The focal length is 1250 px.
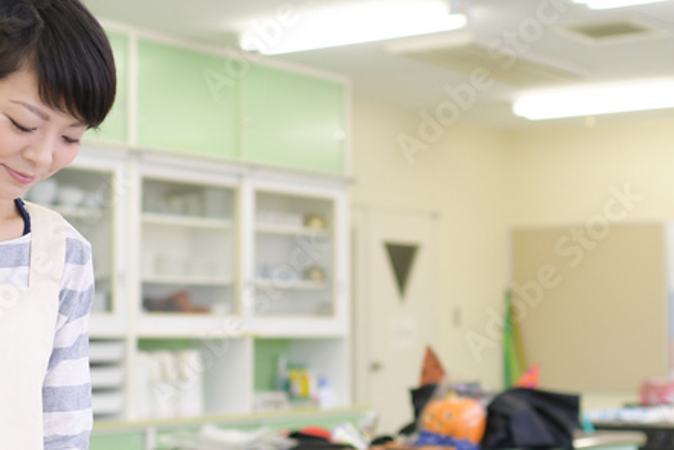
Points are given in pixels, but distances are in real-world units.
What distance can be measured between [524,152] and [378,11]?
3.84m

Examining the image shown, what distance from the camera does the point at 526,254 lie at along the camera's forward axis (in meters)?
9.32

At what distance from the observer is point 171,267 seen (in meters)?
6.31

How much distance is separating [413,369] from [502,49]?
2.71 meters

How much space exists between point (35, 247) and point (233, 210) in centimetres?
489

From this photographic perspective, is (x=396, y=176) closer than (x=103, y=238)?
No

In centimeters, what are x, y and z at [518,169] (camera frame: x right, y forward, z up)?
(136, 940, 42)

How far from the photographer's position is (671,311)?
858cm

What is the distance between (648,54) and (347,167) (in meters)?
1.78

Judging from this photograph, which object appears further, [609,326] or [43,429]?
[609,326]

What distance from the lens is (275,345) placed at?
7251 millimetres

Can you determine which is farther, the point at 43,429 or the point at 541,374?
the point at 541,374

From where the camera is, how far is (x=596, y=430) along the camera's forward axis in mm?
5754

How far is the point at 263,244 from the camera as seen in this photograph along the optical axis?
22.8 ft

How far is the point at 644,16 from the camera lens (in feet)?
18.9

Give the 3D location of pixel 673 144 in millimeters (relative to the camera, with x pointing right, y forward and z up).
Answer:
(2330, 8661, 554)

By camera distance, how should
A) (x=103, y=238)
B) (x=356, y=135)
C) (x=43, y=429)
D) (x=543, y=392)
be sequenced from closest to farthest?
(x=43, y=429) → (x=543, y=392) → (x=103, y=238) → (x=356, y=135)

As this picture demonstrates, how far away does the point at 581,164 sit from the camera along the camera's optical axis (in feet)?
29.9

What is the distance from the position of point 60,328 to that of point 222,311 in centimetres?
484

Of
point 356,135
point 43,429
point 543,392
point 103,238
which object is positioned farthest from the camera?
point 356,135

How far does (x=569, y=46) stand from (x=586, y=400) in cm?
331

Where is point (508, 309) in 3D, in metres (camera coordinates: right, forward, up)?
(1.28, 9.27, -0.63)

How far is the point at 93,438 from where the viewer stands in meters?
5.46
